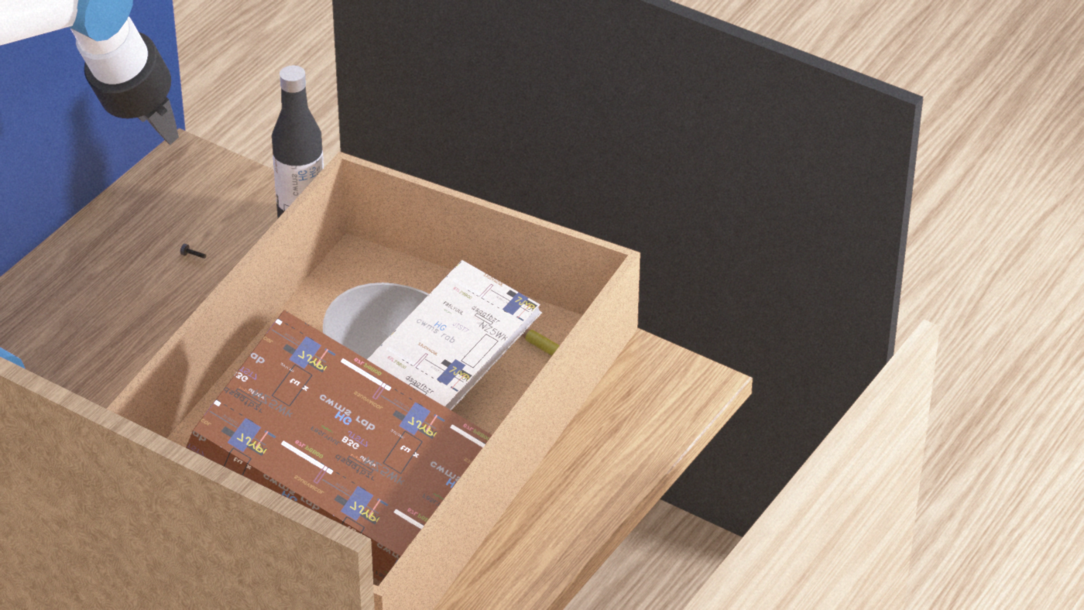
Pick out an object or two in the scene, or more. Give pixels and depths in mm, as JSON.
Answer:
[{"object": "box", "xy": [338, 436], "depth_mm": 3139}, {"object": "book", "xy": [456, 334], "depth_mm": 3298}]

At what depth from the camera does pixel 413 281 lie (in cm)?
348.9

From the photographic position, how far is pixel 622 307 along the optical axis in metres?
3.358

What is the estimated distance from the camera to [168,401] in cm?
326.3

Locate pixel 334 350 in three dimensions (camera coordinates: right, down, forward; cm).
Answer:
(-22.9, 5.0, 321.0)

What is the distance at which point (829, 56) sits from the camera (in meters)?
4.962

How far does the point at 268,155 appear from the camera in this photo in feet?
15.606

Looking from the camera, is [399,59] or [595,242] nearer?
[595,242]

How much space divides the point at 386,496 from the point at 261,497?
1.456ft

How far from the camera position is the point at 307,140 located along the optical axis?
11.343 ft

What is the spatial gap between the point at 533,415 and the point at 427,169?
3.010 ft

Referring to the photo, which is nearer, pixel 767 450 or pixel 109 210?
pixel 109 210

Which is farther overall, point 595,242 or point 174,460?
point 595,242

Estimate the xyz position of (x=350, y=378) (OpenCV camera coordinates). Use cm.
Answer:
(-21.0, 8.1, 319.3)

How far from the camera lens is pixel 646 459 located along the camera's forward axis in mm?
3271

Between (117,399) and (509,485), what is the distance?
437 millimetres

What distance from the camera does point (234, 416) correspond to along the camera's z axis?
311.0 cm

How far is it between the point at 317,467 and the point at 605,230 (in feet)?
2.994
